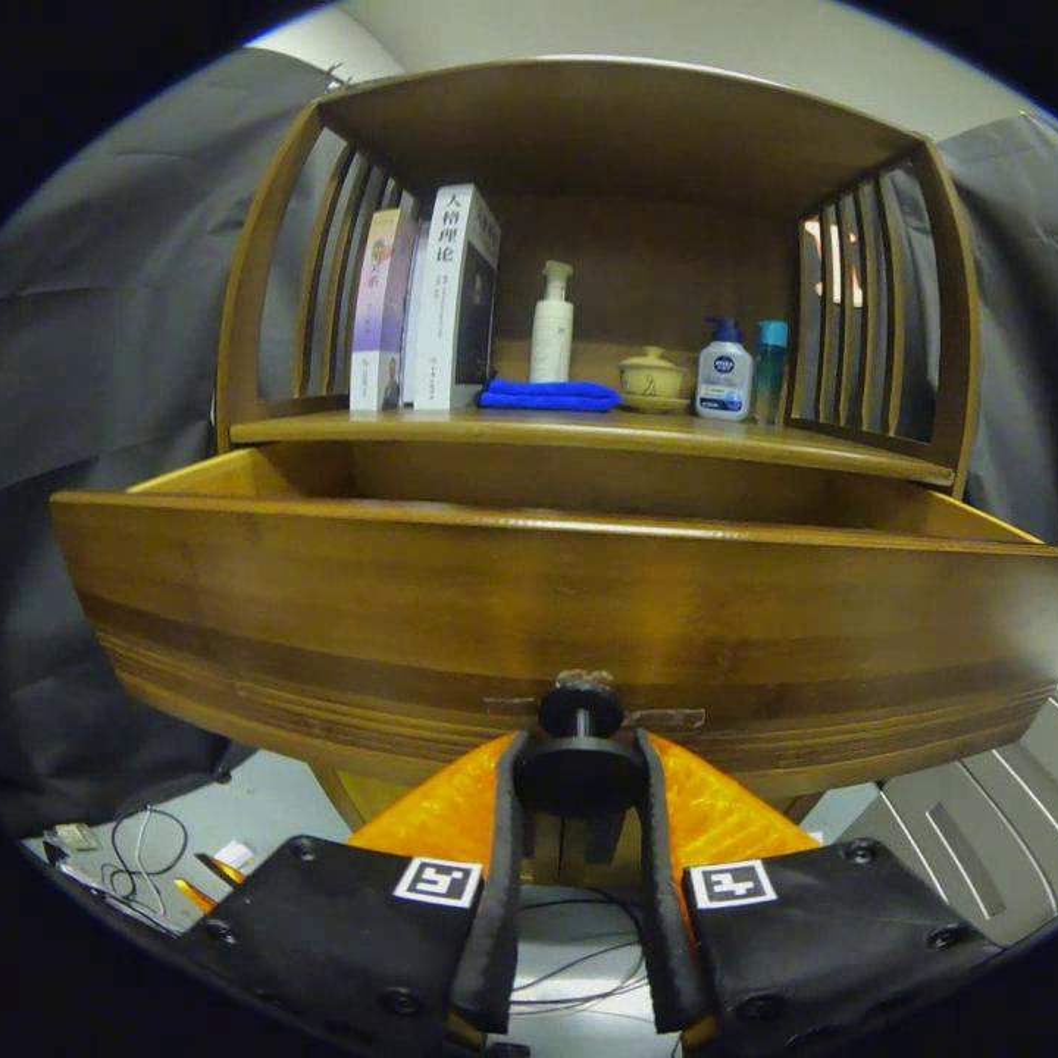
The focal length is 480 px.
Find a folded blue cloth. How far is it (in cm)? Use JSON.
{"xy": [548, 397], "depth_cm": 43.2}
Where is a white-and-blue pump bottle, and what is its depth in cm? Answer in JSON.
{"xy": [725, 373], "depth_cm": 48.7}
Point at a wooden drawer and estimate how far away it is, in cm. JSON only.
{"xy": [584, 617], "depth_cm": 13.3}
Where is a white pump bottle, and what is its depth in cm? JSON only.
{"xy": [553, 325], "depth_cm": 45.7}
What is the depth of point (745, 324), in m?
0.55
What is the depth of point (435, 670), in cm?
13.9
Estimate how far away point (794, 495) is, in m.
0.44
